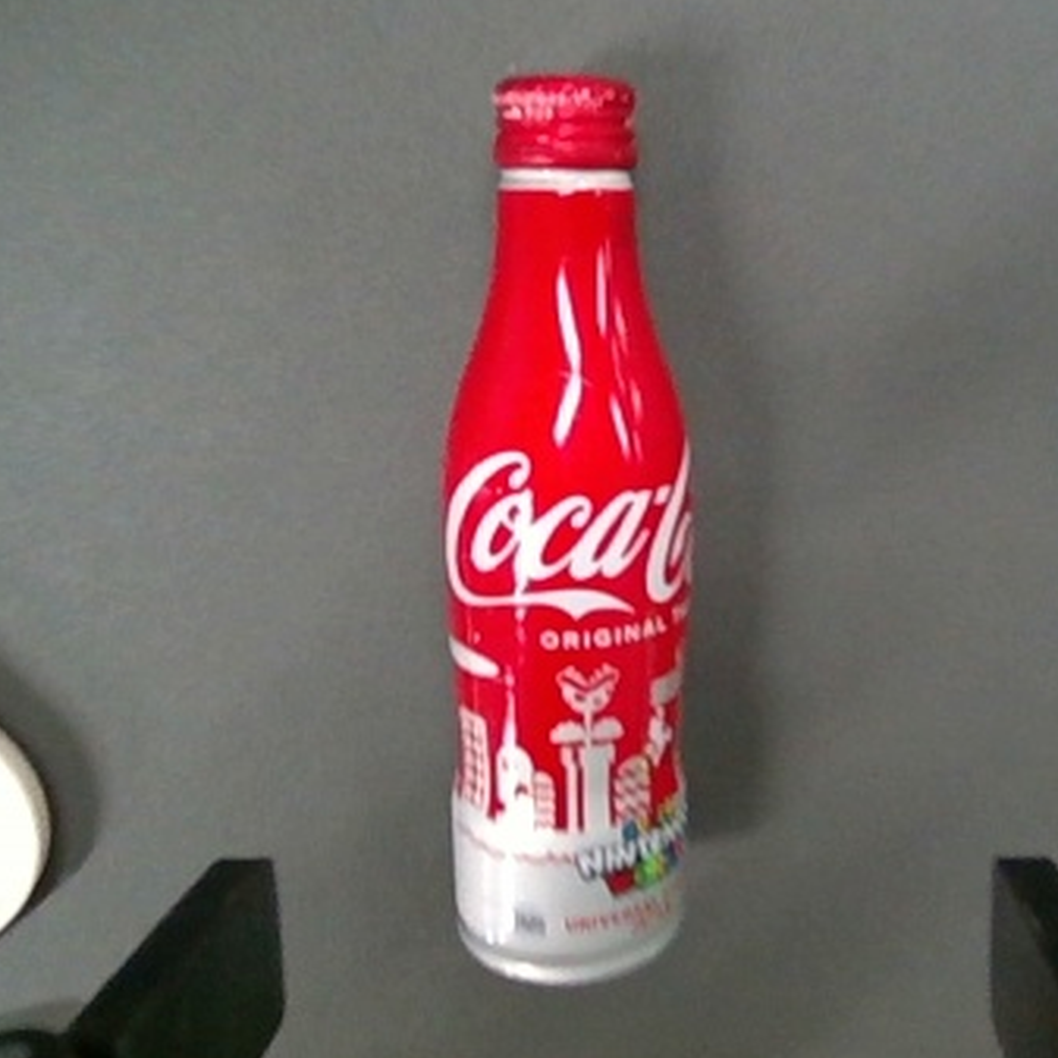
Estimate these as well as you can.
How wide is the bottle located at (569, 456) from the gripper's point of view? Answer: 1.9 inches
